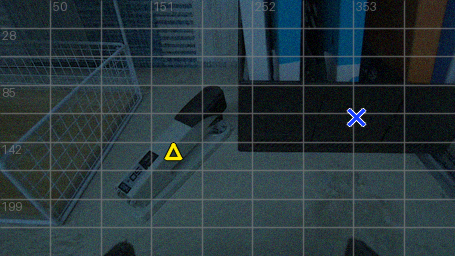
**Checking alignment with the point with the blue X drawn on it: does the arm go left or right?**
right

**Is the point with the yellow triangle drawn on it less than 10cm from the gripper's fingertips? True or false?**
false

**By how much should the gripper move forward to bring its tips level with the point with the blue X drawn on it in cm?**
roughly 16.6cm

